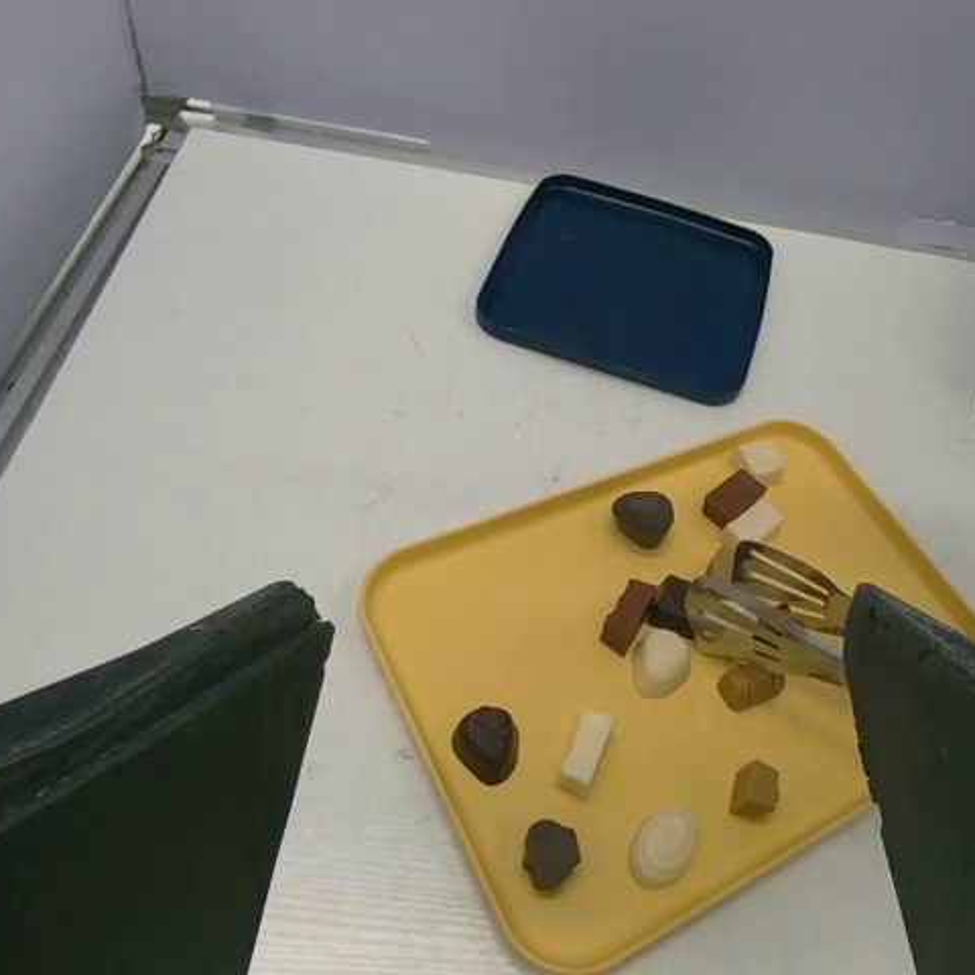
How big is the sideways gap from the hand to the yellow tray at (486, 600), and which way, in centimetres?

5.8 to the left

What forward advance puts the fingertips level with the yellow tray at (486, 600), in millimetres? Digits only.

166

